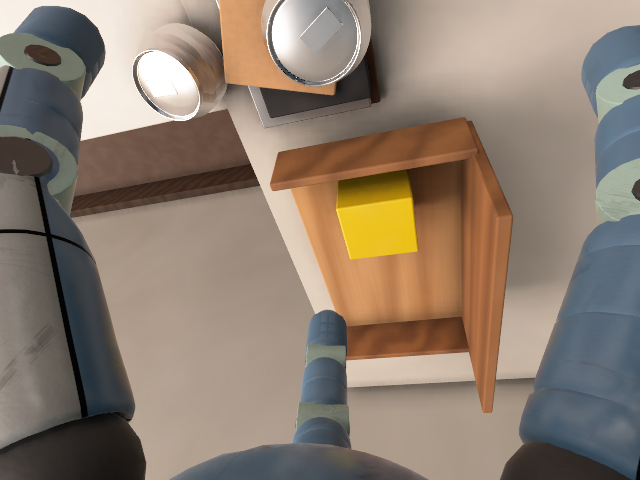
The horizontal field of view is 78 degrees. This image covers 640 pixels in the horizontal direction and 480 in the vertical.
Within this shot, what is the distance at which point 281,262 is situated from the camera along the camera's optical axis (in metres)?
1.049

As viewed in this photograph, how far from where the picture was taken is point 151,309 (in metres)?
1.042

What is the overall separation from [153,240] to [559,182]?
1.158m

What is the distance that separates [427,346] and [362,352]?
0.079 m

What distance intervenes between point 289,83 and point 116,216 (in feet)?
4.322

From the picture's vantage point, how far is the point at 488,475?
1.979 ft

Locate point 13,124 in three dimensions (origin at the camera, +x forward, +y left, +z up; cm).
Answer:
(7.1, 5.5, 2.1)

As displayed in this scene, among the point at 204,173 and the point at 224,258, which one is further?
the point at 204,173

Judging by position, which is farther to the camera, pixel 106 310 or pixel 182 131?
pixel 182 131

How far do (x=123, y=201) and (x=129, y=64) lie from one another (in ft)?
3.944

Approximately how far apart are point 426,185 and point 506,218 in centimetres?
13.3

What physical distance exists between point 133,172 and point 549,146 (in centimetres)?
142.0

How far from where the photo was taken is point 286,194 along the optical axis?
438 millimetres

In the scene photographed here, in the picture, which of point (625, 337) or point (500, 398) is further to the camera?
point (500, 398)

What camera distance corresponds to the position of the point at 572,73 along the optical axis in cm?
33.1

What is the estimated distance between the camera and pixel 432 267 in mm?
440

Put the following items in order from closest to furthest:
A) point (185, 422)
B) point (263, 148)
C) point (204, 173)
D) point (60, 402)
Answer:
point (60, 402), point (263, 148), point (185, 422), point (204, 173)

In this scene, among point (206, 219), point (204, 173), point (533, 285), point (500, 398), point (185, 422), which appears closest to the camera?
point (533, 285)

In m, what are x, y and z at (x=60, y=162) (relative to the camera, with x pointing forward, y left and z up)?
(0.071, 0.046, 0.014)

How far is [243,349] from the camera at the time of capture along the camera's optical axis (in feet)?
2.885

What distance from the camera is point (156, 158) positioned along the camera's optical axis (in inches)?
55.64

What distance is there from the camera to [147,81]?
1.038 feet

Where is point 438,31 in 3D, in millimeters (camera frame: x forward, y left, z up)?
(315, -94, 165)
